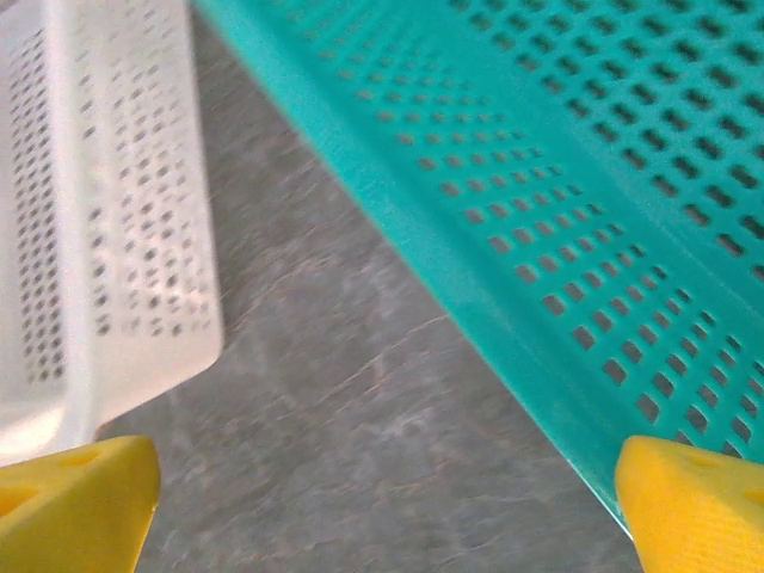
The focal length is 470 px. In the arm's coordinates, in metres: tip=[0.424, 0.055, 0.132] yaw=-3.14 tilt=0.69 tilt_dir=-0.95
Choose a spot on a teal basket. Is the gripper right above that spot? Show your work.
Teal basket: at (555, 158)
Where the gripper would land: (504, 390)
Error right in the picture: about 0.025 m
Error up in the picture: about 0.088 m
Picture right, in the arm's axes = (cos(yaw), sin(yaw)) = (cos(-3.14), sin(-3.14)) = (-1.000, -0.002)
Picture up, in the arm's axes = (-sin(yaw), cos(yaw)) = (0.002, -1.000)
Move = error right * picture right + error up * picture up = 0.025 * (-1.000, -0.002) + 0.088 * (0.002, -1.000) = (-0.025, -0.088) m
New position = tip + move = (0.424, 0.055) + (-0.025, -0.088) = (0.399, -0.033) m
Distance to move = sqrt((-0.025)^2 + (-0.088)^2) = 0.091 m
Lined up (within 0.02 m)? 0.091 >= 0.02, so no
